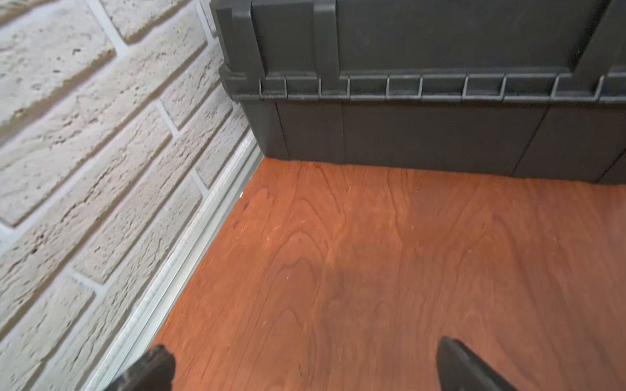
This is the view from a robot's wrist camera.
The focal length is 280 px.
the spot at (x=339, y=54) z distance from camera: 0.234 m.
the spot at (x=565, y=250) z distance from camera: 0.245 m.
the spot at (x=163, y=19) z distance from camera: 0.281 m.
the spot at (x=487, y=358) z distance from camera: 0.207 m.
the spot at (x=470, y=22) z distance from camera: 0.196 m.
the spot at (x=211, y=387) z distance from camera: 0.224 m.
